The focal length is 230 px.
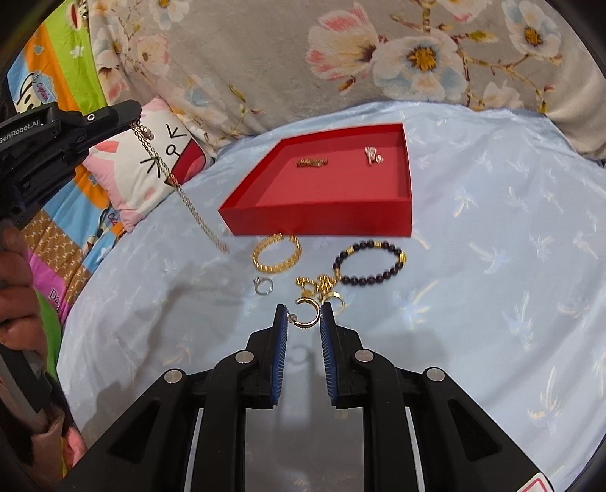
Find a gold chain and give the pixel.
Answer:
[181, 193]

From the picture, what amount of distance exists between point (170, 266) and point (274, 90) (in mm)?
492

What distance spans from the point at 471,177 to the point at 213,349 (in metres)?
0.387

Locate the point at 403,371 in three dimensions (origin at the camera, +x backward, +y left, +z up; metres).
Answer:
(-0.072, -0.036, -0.043)

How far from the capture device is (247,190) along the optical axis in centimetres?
35.1

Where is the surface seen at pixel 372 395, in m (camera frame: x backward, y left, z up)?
(-0.060, -0.020, -0.043)

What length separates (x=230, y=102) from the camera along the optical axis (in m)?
0.543

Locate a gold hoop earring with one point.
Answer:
(307, 312)

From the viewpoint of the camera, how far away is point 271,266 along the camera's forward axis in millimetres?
258

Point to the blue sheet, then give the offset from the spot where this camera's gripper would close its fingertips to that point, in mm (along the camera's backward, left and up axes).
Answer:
(492,303), offset (-22, -162, -6)

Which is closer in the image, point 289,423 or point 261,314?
point 289,423

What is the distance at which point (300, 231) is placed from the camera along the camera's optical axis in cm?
27.9

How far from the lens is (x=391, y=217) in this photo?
220 millimetres

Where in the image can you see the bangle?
(276, 254)

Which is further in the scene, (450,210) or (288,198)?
(288,198)

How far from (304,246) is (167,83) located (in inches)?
28.51

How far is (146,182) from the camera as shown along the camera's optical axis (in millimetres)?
525

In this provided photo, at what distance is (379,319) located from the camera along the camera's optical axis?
183 millimetres

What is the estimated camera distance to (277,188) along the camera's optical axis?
0.389 metres

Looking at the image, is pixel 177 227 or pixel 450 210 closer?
pixel 450 210

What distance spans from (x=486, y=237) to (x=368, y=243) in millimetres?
136
